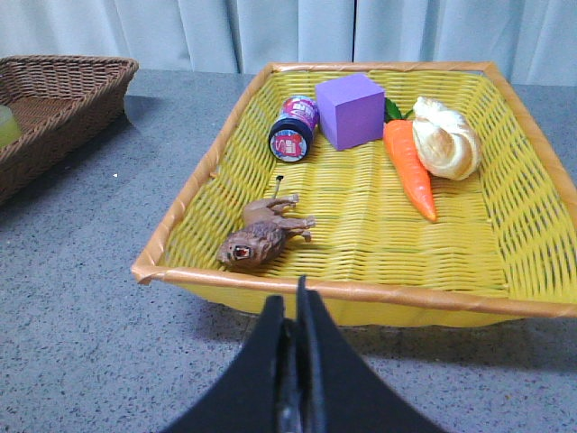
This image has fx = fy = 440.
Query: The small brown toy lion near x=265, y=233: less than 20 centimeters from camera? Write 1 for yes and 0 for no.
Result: 0
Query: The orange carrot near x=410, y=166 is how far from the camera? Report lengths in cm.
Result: Around 43.6 centimeters
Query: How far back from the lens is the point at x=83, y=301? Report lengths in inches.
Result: Around 14.0 inches
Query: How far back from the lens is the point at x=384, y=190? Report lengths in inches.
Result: Around 17.4 inches
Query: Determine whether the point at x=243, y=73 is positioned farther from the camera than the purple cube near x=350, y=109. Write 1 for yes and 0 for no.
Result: 1
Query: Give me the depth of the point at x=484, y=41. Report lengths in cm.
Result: Around 64.8 centimeters
